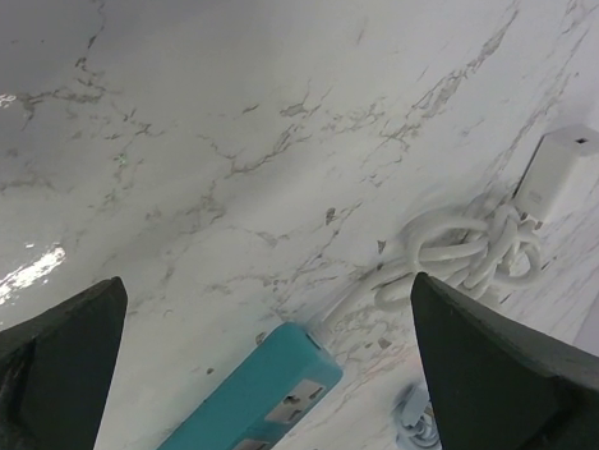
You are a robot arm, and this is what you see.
The distance from the gripper fingertips to the boxy white charger located at column 572, row 154 is what in millimetres?
Answer:
roughly 276mm
